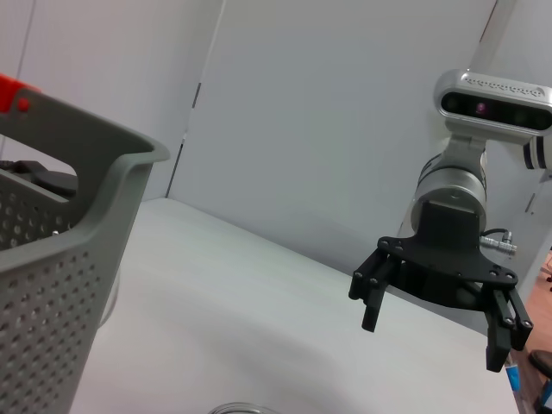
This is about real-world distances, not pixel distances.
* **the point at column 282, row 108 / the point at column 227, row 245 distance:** 24.7 cm
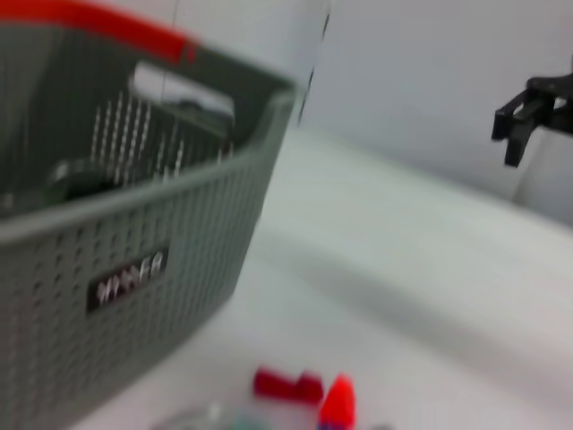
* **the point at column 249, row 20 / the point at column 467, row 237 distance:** 41.2 cm
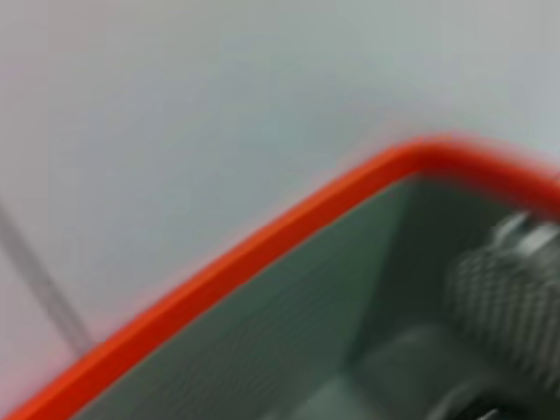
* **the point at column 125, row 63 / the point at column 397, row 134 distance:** 20.8 cm
